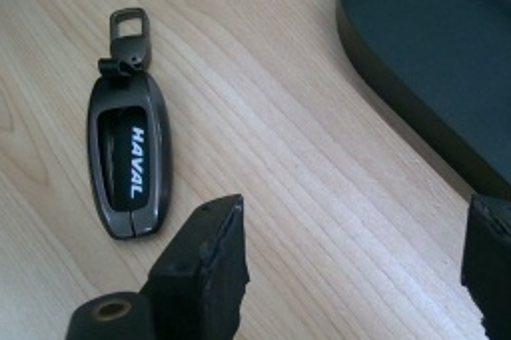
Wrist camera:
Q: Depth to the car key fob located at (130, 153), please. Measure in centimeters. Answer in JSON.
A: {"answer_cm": 21.8}
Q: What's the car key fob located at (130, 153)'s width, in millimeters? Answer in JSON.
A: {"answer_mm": 38}
